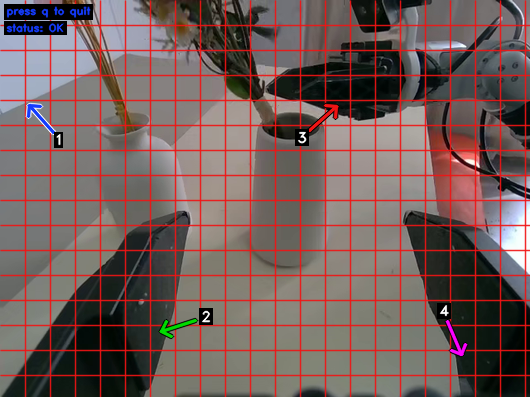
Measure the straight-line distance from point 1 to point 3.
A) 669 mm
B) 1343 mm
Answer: A) 669 mm
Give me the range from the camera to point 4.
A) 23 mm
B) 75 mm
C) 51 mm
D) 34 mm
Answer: B) 75 mm
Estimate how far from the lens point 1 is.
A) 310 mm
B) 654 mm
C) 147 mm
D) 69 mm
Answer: B) 654 mm
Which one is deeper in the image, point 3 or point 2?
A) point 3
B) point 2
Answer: A) point 3
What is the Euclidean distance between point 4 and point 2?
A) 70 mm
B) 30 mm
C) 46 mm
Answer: A) 70 mm
